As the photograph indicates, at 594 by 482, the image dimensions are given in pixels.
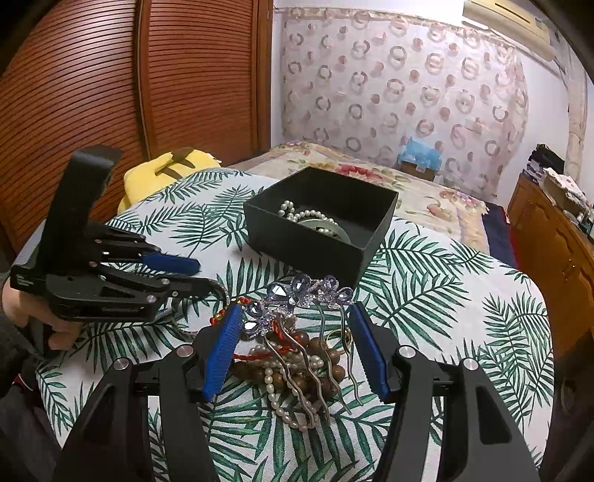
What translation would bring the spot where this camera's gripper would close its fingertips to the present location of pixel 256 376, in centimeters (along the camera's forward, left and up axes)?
(1.1, 2.9, -5.2)

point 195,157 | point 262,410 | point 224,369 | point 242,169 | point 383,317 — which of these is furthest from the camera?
point 242,169

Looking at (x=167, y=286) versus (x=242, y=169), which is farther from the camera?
(x=242, y=169)

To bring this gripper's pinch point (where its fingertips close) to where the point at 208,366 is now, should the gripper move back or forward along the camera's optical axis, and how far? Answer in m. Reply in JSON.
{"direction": "back", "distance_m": 0.059}

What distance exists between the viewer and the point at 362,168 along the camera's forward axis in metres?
1.198

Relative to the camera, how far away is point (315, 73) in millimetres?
1647

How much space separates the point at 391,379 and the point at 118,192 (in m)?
1.022

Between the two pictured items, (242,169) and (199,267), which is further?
(242,169)

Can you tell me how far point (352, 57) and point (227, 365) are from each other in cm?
223.2

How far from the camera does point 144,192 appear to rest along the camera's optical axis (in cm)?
52.0

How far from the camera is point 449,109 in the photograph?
51.04 inches

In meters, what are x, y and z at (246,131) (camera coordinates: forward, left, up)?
(1.208, 0.291, 0.705)

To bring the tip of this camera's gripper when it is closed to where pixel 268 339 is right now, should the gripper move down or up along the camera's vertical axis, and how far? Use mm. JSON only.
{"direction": "down", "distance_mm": 28}

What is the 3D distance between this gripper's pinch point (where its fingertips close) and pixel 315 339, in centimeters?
4.7

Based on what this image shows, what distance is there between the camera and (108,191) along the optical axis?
0.654m

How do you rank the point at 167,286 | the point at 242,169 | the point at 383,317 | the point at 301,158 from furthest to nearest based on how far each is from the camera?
the point at 301,158, the point at 242,169, the point at 383,317, the point at 167,286

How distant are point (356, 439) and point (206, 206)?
342 millimetres

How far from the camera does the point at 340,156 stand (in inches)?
52.42

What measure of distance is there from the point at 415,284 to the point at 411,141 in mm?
1950

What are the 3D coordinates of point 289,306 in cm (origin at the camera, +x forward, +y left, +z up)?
(12.0, 0.3, -3.0)

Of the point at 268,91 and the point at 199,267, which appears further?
the point at 268,91

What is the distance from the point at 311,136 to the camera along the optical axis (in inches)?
81.56

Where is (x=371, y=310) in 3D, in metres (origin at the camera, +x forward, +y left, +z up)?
(0.195, -0.068, -0.055)

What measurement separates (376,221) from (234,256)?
17.8 cm

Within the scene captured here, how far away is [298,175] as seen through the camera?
11.23 inches

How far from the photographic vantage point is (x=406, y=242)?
0.876ft

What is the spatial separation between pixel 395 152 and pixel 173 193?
1.955 meters
